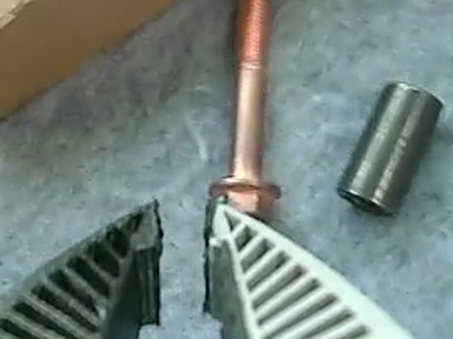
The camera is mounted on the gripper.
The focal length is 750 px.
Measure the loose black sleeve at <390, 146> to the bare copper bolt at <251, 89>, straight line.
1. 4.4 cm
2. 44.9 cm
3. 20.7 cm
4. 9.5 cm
1.

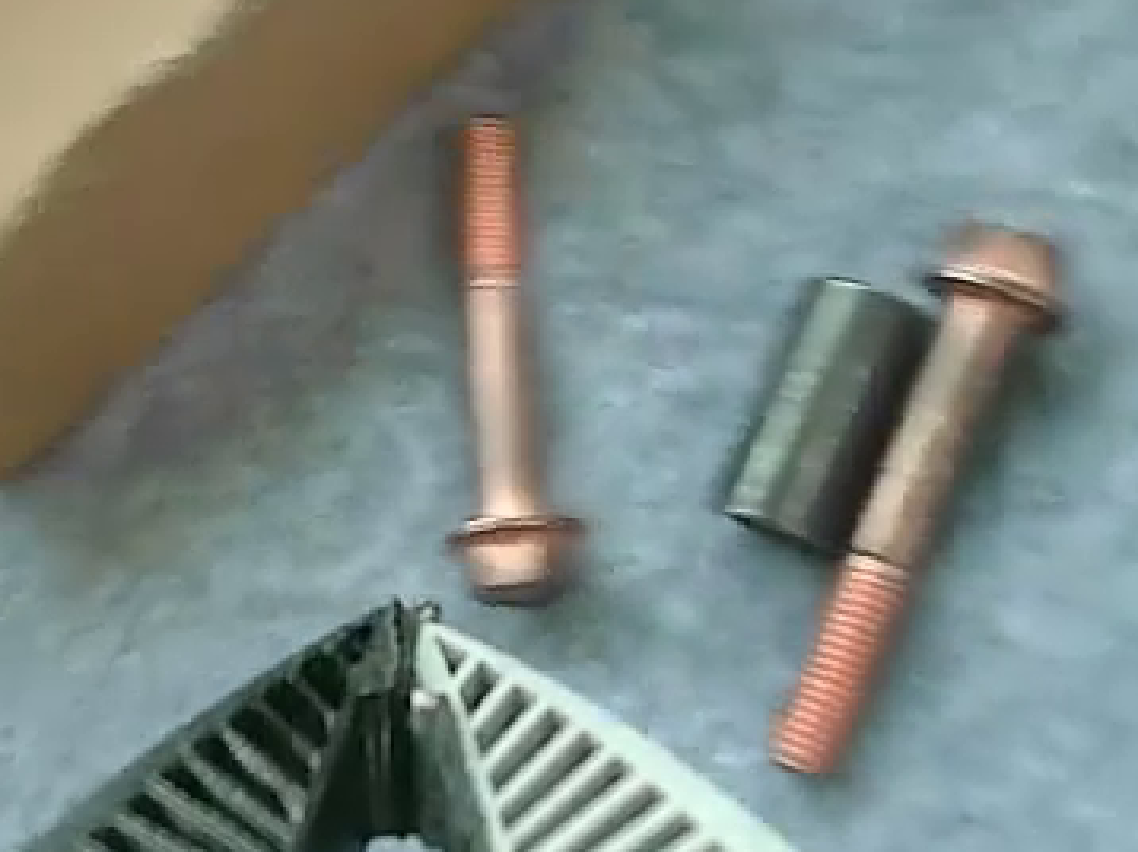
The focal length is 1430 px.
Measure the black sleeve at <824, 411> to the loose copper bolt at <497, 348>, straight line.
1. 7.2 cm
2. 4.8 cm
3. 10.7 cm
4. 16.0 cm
2.

